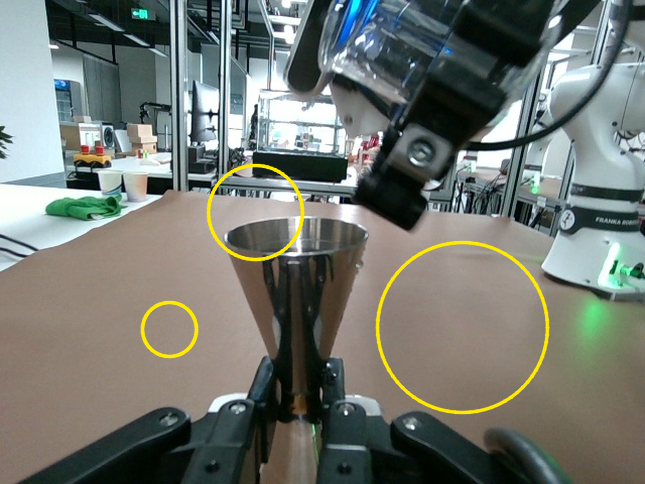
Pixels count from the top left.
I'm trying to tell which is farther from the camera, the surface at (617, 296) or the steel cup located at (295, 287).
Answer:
I think the surface at (617, 296).
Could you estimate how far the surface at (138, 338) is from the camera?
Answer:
That's 439 millimeters.
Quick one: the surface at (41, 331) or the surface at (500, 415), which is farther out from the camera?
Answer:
The surface at (41, 331) is further away.
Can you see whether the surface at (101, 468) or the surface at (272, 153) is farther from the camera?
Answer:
That would be the surface at (272, 153).
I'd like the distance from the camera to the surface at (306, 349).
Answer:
132 millimeters from the camera.
